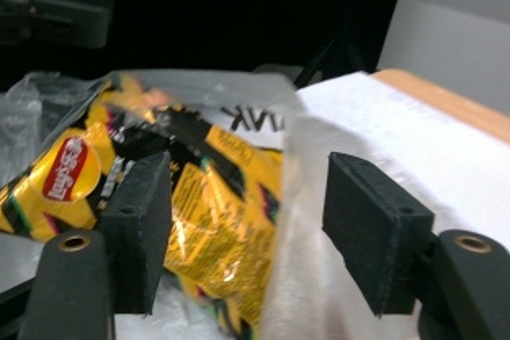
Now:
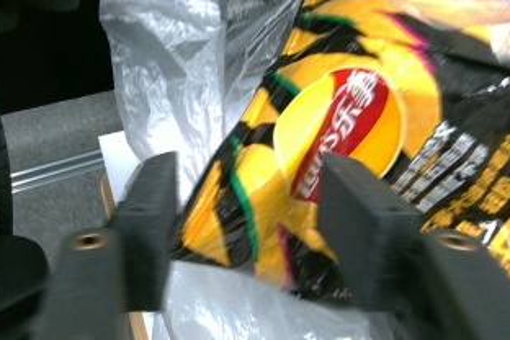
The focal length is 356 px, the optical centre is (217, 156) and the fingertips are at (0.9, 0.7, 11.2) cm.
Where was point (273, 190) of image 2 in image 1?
[28, 195]
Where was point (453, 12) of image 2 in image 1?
[135, 100]
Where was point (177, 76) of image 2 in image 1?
[13, 143]
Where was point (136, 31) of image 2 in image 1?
out of view
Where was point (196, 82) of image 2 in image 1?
[21, 146]
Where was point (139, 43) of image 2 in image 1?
out of view
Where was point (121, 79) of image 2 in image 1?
out of view
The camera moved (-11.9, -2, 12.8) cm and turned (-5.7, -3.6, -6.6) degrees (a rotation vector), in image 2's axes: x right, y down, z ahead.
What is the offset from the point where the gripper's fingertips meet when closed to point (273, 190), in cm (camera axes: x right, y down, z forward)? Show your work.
Same point in image 1: (28, 195)
Lens distortion: small
With the camera's turn undone = (28, 195) rotated by (5.7, 3.6, 6.6) degrees = (55, 139)
Parallax in x = 55 - 273 = -218 px
Pixels from centre = 55 - 217 = -162 px
Depth = (focal length * move right - pixels from centre * move ahead) / parallax = (356 * (-11.9) - (-162) * 12.8) / (-218) = (-4236.4 - (-2073.6)) / (-218) = -2162.8 / (-218) = 9.9 cm
Right of the camera = (x - centre x) * depth / focal length = (273 - 217) * 9.9 / 356 = 1.6 cm
Down from the camera = (y - centre y) * depth / focal length = (190 - 156) * 9.9 / 356 = 0.9 cm
From the fingertips = (right, down, depth) - fingertips = (1.6, 0.9, 9.9) - (0.9, 0.7, 11.2) = (0.7, 0.2, -1.3) cm
Between the fingers? yes
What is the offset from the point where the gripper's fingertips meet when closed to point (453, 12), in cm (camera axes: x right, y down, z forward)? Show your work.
Same point in image 1: (135, 100)
Lens distortion: small
With the camera's turn undone = (135, 100) rotated by (5.7, 3.6, 6.6) degrees = (166, 56)
Parallax in x = 166 - 453 = -287 px
Pixels from centre = 166 - 217 = -51 px
Depth = (focal length * move right - pixels from centre * move ahead) / parallax = (356 * (-11.9) - (-51) * 12.8) / (-287) = (-4236.4 - (-652.8)) / (-287) = -3583.6 / (-287) = 12.5 cm
Right of the camera = (x - centre x) * depth / focal length = (453 - 217) * 12.5 / 356 = 8.3 cm
Down from the camera = (y - centre y) * depth / focal length = (12 - 156) * 12.5 / 356 = -5.1 cm
From the fingertips = (right, down, depth) - fingertips = (8.3, -5.1, 12.5) - (0.9, 0.7, 11.2) = (7.4, -5.8, 1.3) cm
Between the fingers? no
